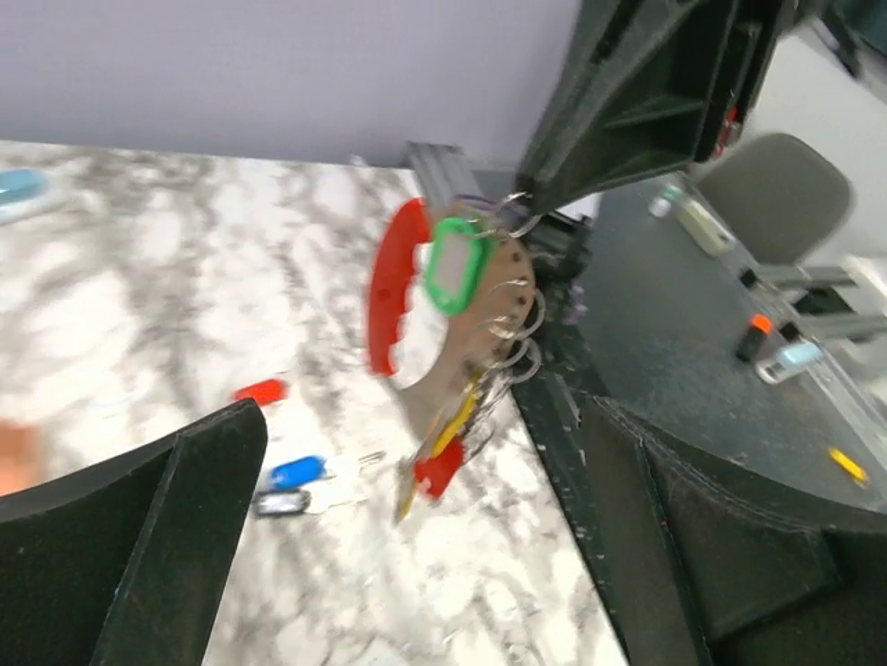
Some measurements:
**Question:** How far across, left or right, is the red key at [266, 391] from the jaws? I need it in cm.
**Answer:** From here, 15.7cm left.

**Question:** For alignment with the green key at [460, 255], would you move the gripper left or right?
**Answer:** Should be right.

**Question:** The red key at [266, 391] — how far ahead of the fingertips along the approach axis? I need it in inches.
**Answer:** I'd say 7.9in.

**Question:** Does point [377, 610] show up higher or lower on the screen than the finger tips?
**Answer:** Point [377, 610] is lower in the image.

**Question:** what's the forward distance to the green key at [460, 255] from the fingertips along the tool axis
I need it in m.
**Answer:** The green key at [460, 255]: 0.081m.

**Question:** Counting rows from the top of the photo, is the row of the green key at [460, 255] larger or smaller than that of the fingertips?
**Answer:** The row number is smaller for the green key at [460, 255].

